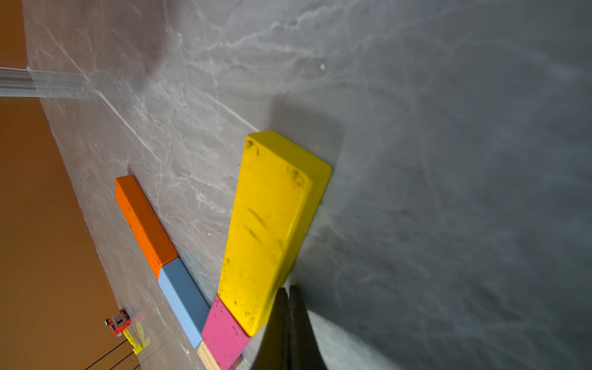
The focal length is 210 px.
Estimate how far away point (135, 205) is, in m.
0.180
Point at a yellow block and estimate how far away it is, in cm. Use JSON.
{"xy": [282, 176], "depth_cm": 6.7}
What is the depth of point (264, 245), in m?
0.080
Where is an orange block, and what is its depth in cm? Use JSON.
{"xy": [149, 232], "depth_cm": 17.3}
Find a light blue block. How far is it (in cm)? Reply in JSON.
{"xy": [182, 292], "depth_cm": 16.0}
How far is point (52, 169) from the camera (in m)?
0.460
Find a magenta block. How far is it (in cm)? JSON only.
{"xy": [225, 337], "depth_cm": 12.1}
